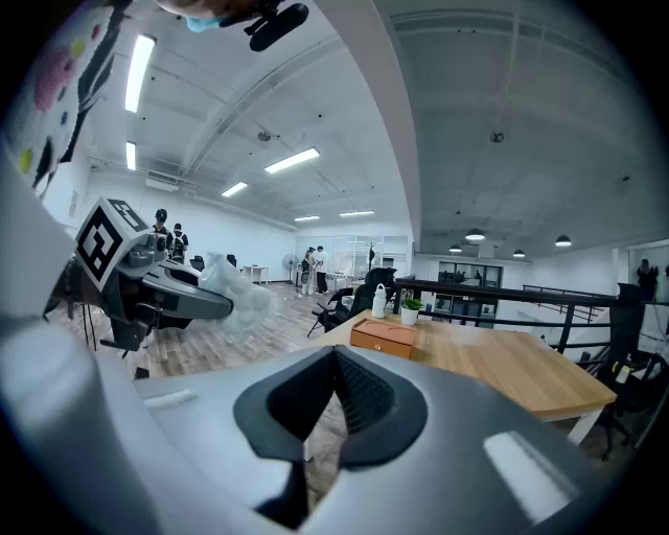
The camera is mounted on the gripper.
The point at x=308, y=233 has a depth from the camera of 6.60 meters.
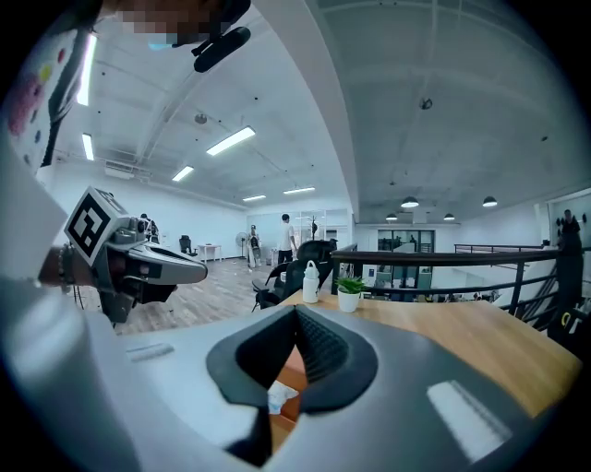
The point at x=221, y=187 has a depth from the camera of 5.73 meters.
